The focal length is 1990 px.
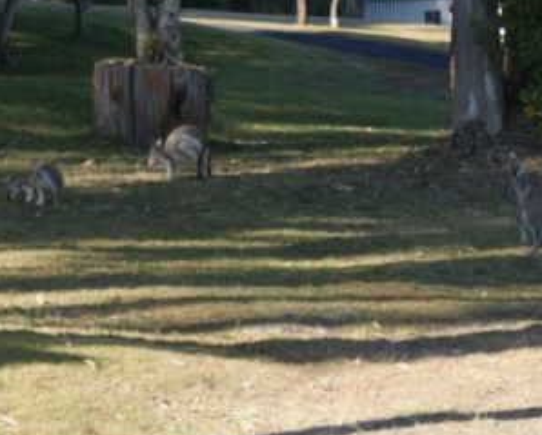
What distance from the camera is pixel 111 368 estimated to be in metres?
12.7

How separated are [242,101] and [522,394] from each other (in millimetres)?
23905

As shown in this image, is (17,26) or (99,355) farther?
(17,26)

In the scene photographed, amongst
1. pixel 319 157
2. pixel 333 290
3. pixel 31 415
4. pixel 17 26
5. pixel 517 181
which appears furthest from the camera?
pixel 17 26

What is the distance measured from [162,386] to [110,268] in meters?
4.87

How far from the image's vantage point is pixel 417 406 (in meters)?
12.1

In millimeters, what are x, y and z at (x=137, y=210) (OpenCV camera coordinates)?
(-1458, -79, 21707)

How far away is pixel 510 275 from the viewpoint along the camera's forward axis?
17775mm

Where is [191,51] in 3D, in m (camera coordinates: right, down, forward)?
(-1.83, -3.83, 46.10)

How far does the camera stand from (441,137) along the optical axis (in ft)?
98.4

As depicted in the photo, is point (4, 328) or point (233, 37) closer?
point (4, 328)

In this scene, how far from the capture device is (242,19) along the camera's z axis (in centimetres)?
7207

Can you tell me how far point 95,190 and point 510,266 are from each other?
666 cm

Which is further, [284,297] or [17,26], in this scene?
[17,26]

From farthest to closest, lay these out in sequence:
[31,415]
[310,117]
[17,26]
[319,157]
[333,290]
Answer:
1. [17,26]
2. [310,117]
3. [319,157]
4. [333,290]
5. [31,415]

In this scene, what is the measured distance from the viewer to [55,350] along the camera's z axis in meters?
13.1

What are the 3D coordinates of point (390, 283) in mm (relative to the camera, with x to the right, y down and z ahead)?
(1024, 563, 17107)

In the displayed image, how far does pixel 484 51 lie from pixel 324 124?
7052mm

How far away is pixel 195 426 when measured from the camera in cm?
1140

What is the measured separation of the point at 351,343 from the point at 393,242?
5.67 m

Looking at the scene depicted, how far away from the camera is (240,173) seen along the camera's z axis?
25.6m

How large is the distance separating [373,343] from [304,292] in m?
2.08

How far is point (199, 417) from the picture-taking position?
11665 millimetres
